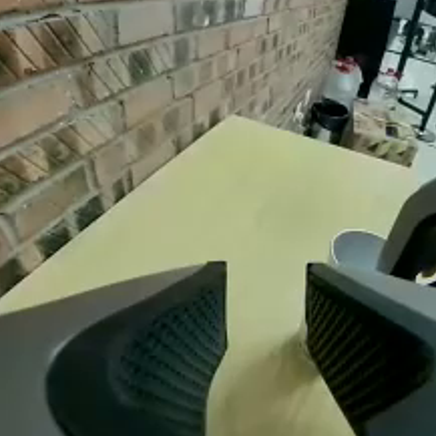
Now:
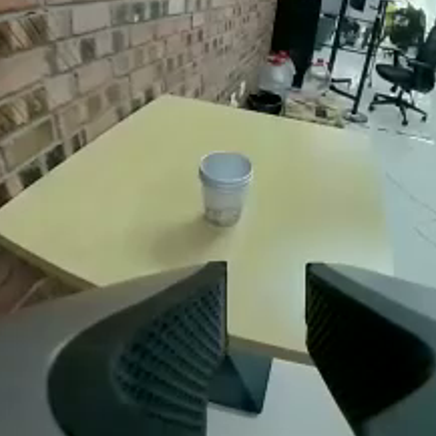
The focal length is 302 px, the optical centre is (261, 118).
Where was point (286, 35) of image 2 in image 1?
[353, 39]
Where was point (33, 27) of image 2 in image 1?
[54, 37]
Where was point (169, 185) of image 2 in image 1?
[247, 274]
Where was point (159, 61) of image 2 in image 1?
[229, 74]
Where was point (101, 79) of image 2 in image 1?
[156, 104]
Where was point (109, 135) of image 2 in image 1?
[161, 173]
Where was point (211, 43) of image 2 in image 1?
[285, 49]
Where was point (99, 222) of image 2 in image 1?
hidden
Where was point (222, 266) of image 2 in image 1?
on the gripper
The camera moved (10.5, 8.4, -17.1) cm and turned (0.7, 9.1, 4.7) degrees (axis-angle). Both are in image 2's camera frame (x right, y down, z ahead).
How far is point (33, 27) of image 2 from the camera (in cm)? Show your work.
Match in image 1: (54, 37)
Lens distortion: too large to triangulate
Depth ≈ 40.2 cm
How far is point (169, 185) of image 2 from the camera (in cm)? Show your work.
Match in image 1: (247, 274)
Lens distortion: too large to triangulate
Depth ≈ 51.8 cm
